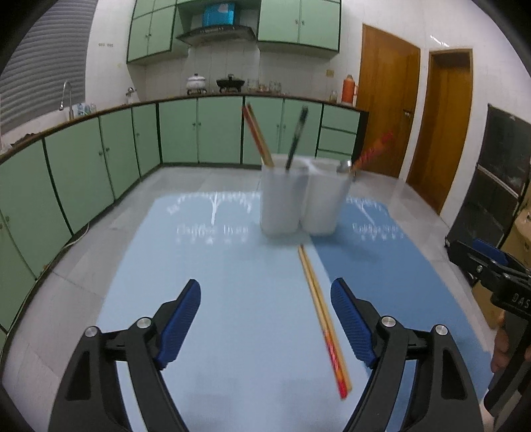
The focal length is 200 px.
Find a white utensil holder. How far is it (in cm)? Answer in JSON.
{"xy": [282, 188], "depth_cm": 29.8}
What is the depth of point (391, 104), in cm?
185.5
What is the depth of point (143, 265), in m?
0.27
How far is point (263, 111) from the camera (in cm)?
166.9
